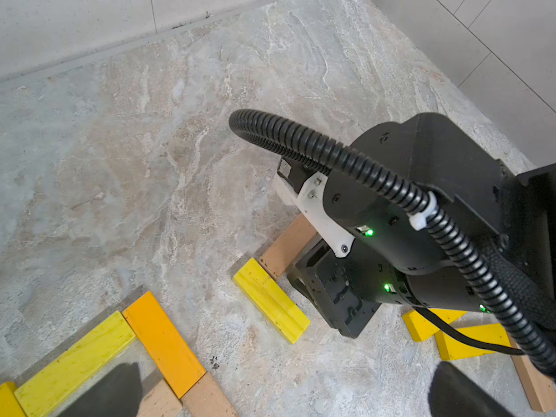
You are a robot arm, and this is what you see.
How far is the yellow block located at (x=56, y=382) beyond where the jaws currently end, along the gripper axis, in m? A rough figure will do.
0.10
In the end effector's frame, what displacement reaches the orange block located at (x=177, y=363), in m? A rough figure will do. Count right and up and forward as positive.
-0.10, -0.16, 0.12
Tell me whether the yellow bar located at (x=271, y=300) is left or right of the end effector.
left
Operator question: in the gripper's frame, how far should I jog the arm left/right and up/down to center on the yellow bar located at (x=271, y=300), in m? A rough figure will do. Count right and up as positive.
-0.01, -0.14
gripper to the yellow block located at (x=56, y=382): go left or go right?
left
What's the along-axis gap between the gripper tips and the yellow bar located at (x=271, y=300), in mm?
177
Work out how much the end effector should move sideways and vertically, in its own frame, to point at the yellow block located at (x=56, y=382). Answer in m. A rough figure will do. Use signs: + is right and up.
-0.19, -0.15
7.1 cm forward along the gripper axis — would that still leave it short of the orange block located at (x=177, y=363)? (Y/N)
Y
